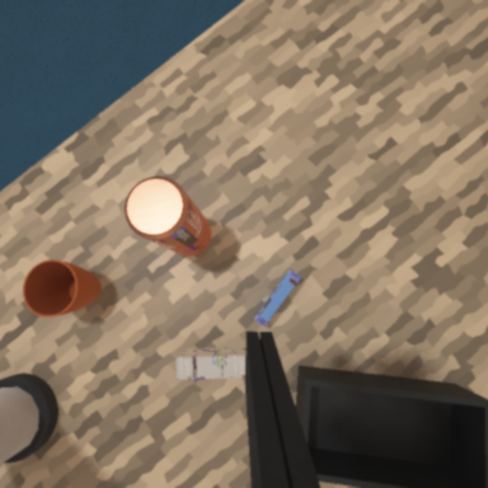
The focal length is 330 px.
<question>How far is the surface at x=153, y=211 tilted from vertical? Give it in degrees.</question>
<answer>90</answer>
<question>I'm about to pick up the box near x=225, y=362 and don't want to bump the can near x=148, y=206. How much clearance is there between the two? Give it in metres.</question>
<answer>0.106</answer>
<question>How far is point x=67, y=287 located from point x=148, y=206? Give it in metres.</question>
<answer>0.199</answer>
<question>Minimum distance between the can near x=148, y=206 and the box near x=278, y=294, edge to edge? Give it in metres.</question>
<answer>0.092</answer>
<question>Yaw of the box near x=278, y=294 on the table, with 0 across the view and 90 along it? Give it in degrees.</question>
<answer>53</answer>
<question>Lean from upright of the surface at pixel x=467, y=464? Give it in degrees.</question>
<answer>0</answer>
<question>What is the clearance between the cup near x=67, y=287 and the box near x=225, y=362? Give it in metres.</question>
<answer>0.115</answer>
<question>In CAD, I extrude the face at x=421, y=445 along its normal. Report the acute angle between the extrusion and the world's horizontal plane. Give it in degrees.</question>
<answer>90</answer>
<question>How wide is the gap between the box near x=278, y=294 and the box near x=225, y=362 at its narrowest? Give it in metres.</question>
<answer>0.029</answer>
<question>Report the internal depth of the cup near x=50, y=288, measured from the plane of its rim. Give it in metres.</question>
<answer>0.064</answer>
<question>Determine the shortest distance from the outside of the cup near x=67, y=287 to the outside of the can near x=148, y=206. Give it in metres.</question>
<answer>0.086</answer>
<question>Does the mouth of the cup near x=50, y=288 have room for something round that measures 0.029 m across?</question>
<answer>yep</answer>
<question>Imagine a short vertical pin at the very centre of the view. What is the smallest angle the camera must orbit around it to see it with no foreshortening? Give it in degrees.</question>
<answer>81</answer>
